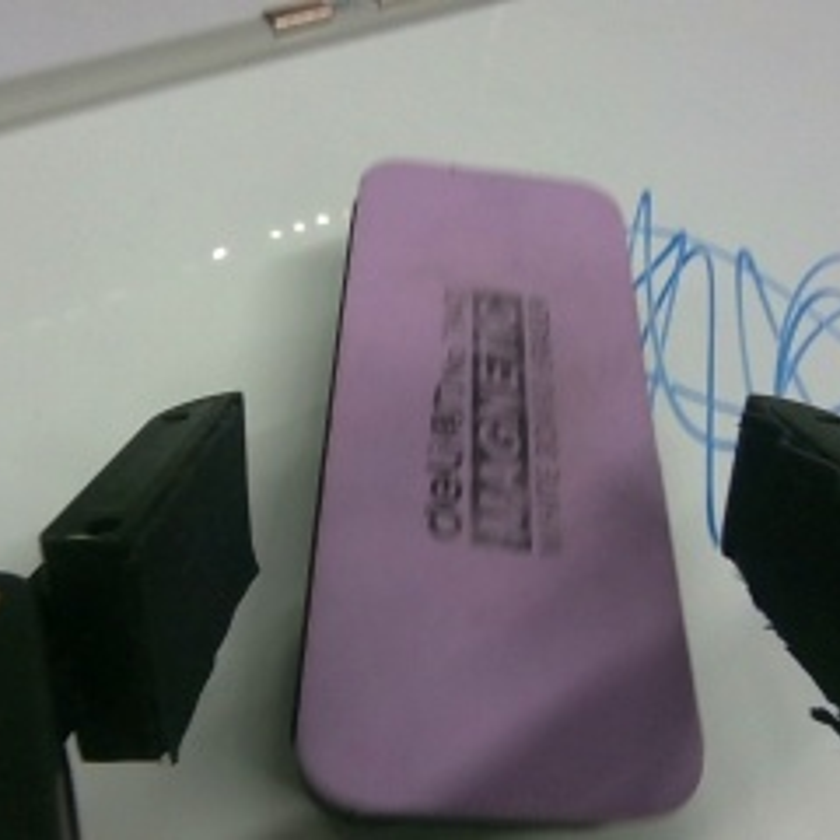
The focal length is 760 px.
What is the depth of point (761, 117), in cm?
21.6
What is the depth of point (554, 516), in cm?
9.7
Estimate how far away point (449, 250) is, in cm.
12.3
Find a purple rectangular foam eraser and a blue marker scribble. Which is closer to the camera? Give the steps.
Purple rectangular foam eraser: pixel (498, 708), depth ≈ 8.5 cm
Blue marker scribble: pixel (831, 341), depth ≈ 17.3 cm
Compare the depths: 8.5 < 17.3
Answer: purple rectangular foam eraser
